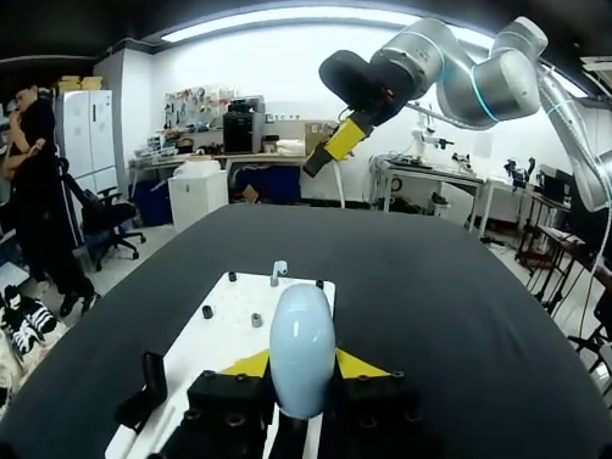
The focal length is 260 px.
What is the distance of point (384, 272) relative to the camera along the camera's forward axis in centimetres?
38.7

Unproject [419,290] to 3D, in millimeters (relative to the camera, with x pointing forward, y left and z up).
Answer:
(338, -165, -85)

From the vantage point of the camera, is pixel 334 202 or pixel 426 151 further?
pixel 334 202

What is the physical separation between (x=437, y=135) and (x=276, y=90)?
1.97m

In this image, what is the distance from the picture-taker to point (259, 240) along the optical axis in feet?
1.60

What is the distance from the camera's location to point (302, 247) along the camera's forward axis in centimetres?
46.4

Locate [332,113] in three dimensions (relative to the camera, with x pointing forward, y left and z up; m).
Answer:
(2.846, -0.307, 1.388)

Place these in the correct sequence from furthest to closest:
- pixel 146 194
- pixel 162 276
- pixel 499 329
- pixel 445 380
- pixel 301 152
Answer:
pixel 146 194 → pixel 301 152 → pixel 162 276 → pixel 499 329 → pixel 445 380

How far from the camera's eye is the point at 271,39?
8.651 feet

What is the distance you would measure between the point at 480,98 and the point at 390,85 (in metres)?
0.15

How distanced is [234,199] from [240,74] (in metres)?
1.69

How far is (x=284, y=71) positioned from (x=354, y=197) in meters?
1.84

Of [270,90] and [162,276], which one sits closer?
[162,276]

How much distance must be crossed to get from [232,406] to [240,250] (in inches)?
15.52

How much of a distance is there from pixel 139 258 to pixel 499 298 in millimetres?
2495

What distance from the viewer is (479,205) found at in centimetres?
257.6

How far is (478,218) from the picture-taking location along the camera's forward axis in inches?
104.07

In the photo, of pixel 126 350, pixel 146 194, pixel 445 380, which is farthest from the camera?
pixel 146 194

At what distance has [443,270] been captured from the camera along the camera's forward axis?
391 mm

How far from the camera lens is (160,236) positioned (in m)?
2.45

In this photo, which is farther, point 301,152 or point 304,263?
point 301,152

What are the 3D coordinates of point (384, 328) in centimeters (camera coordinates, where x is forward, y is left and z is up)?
(26.8, -9.0, -11.1)

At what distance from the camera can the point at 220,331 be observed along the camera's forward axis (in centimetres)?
24.6
